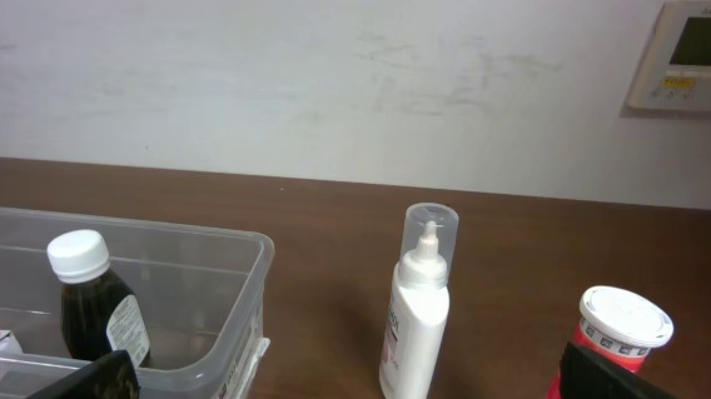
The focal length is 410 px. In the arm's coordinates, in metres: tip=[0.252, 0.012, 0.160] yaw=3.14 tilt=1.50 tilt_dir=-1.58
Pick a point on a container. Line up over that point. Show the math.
Container: pixel (194, 268)
Where the gripper would land: below the picture
Offset right in the picture ≈ -0.100 m
Offset up in the picture ≈ 0.183 m
Picture right, in the arm's axes = (cos(yaw), sin(yaw)) = (cos(3.14), sin(3.14)) = (-1.000, 0.002)
Picture up, in the arm's axes = (-sin(yaw), cos(yaw)) = (-0.002, -1.000)
Move = offset right × picture right + offset up × picture up = -0.100 × (-1.000, 0.002) + 0.183 × (-0.002, -1.000) = (0.100, -0.183) m
New position = tip + move = (0.252, 0.012) + (0.100, -0.183) = (0.352, -0.171) m
Distance to move = √(0.100² + (-0.183)²) = 0.209 m
Already lined up (within 0.02 m)? 0.209 ≥ 0.02, so no
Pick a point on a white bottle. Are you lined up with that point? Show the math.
White bottle: pixel (419, 294)
Where the gripper would land: below the picture
Offset right in the picture ≈ 0.054 m
Offset up in the picture ≈ 0.122 m
Picture right, in the arm's axes = (cos(yaw), sin(yaw)) = (cos(3.14), sin(3.14)) = (-1.000, 0.002)
Picture up, in the arm's axes = (-sin(yaw), cos(yaw)) = (-0.002, -1.000)
Move = offset right × picture right + offset up × picture up = 0.054 × (-1.000, 0.002) + 0.122 × (-0.002, -1.000) = (-0.054, -0.122) m
New position = tip + move = (0.252, 0.012) + (-0.054, -0.122) = (0.198, -0.110) m
Distance to move = √((-0.054)² + (-0.122)²) = 0.133 m
Lined up (within 0.02 m)? 0.133 ≥ 0.02, so no
